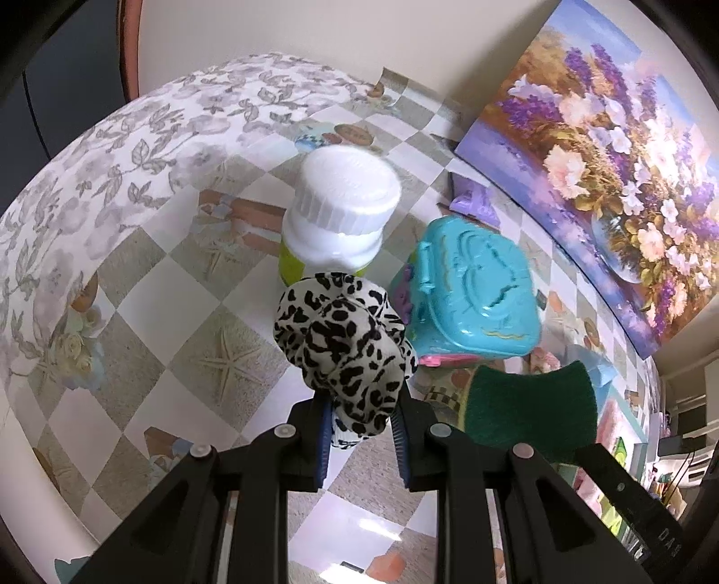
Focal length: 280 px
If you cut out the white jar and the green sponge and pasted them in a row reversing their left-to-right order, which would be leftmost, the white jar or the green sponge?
the green sponge
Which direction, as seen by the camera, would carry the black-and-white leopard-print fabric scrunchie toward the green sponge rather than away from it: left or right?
right
